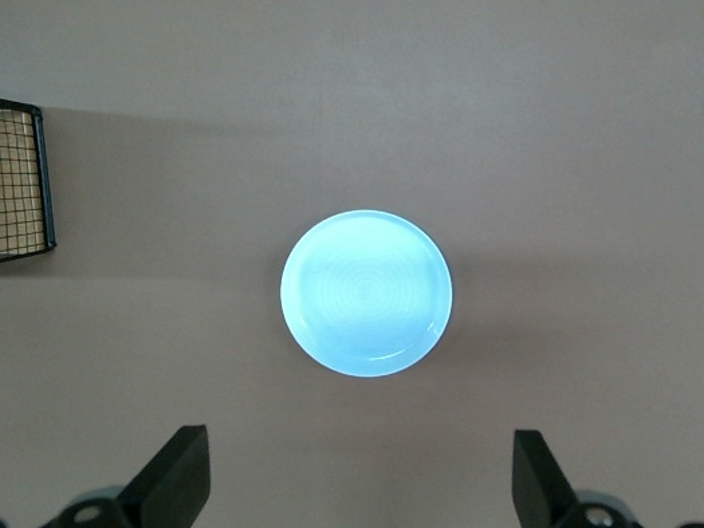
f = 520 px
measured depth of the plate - 58cm
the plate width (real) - 19cm
